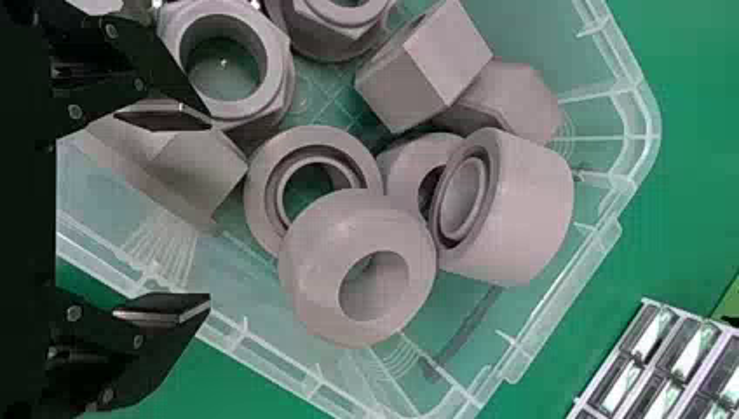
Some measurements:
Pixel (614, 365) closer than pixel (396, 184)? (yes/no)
no
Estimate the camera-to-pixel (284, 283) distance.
about 23.0 cm
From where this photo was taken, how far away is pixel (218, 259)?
about 23.8 cm
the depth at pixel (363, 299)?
about 25.8 cm
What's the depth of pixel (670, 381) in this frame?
about 41.3 cm
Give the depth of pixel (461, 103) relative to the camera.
about 27.2 cm
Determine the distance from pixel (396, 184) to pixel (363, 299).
about 8.6 cm
